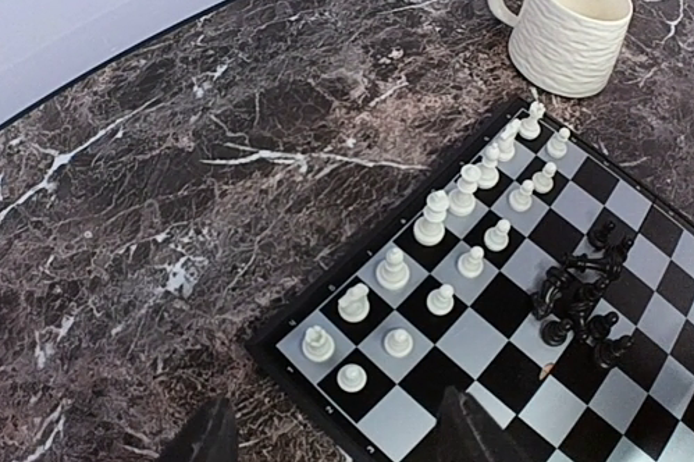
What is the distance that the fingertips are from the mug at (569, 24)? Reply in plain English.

The mug at (569, 24) is 34.2 centimetres away.

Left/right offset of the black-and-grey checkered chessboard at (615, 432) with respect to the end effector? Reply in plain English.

Maybe 16.5 centimetres right.

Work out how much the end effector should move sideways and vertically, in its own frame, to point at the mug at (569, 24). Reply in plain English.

Move 18.4 centimetres right and 5.4 centimetres up.

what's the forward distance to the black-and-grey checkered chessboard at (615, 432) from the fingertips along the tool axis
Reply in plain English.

Close to 7.0 centimetres.

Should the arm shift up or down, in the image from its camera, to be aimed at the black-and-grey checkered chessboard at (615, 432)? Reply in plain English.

It's down.

